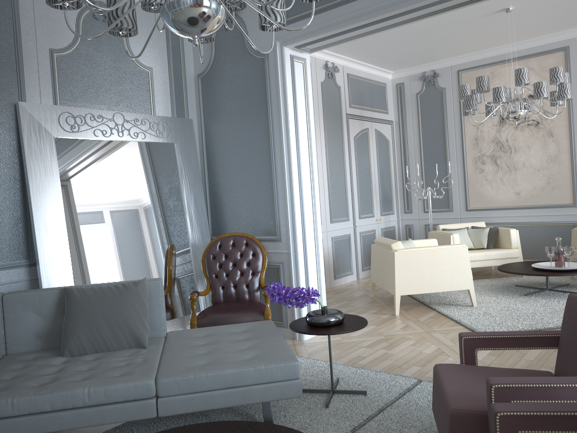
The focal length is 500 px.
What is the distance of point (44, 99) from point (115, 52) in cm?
69

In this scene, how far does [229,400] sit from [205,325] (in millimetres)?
1320

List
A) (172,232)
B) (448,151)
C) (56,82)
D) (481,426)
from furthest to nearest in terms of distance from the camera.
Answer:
(448,151)
(172,232)
(56,82)
(481,426)

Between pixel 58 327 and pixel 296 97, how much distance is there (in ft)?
7.36

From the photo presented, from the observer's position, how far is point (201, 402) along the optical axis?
2045mm

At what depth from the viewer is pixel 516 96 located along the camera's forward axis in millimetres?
6078

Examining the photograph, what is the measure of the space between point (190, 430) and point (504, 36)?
5563mm

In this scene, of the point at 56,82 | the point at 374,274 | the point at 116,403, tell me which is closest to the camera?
the point at 116,403

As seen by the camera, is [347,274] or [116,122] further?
[347,274]

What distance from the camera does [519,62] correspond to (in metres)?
6.04

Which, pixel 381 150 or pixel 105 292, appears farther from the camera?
pixel 381 150

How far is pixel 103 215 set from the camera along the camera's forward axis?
3492mm

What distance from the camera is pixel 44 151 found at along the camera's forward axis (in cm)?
323

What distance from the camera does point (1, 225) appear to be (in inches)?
122

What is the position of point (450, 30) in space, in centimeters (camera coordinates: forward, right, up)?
(535, 173, 190)

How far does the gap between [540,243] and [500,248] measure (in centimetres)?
71

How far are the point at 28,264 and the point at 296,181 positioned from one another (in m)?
1.89

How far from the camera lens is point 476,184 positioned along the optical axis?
644 centimetres

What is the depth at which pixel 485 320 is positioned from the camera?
3.89m

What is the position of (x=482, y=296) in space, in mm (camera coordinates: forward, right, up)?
(4724, 1835, -842)

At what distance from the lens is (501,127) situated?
6.21m

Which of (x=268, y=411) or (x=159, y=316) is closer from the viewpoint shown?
(x=268, y=411)

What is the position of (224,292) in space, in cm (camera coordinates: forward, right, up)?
(372, -48, -63)
